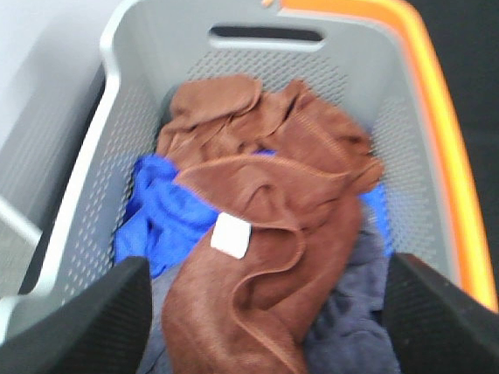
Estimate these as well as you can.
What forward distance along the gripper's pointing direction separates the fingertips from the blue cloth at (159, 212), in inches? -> 9.8 inches from the fingertips.
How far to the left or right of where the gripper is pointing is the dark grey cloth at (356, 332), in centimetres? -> Approximately 7.0 centimetres right.
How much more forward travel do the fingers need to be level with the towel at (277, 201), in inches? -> That'd be 8.9 inches.
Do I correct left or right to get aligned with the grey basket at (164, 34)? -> The answer is left.
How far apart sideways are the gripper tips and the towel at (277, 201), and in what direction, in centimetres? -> 1.2 centimetres right or so.
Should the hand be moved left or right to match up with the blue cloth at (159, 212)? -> Left for the blue cloth at (159, 212).
